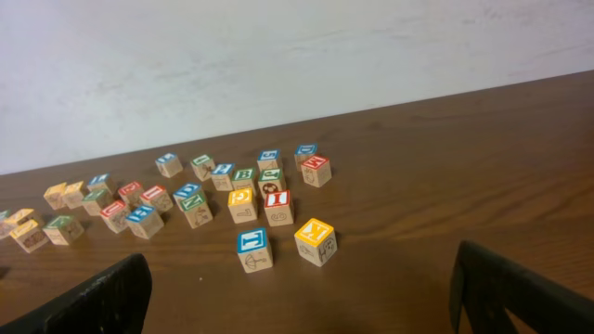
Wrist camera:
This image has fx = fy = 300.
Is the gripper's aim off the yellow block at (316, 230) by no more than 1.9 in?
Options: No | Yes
No
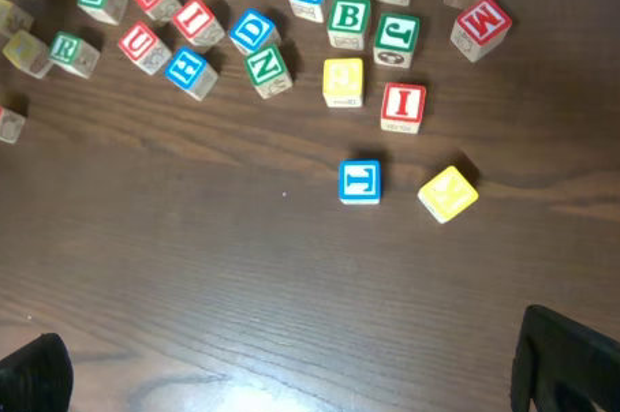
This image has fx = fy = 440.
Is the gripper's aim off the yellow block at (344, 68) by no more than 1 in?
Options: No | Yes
No
